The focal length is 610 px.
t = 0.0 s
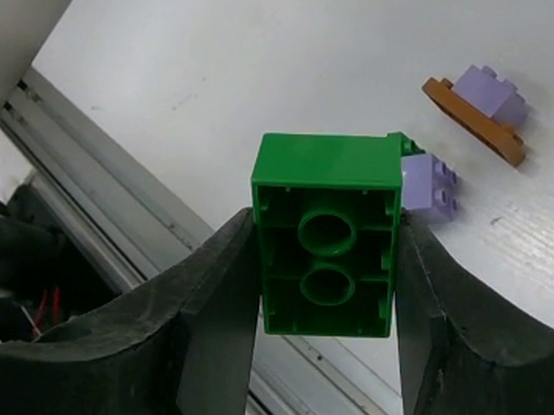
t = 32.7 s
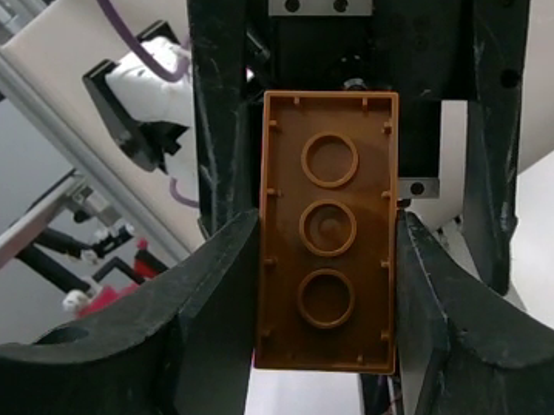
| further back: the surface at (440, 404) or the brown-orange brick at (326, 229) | the brown-orange brick at (326, 229) |
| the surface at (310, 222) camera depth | 14.2 cm |
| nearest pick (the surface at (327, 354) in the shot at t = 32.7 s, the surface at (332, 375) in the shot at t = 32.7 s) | the surface at (327, 354) in the shot at t = 32.7 s |
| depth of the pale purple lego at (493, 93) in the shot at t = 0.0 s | 31.3 cm |
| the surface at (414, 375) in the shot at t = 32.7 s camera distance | 9.5 cm |
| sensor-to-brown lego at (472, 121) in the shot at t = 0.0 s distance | 31.7 cm |
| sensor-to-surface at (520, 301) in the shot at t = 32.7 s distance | 59.4 cm |
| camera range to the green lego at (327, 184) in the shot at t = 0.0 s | 12.8 cm |
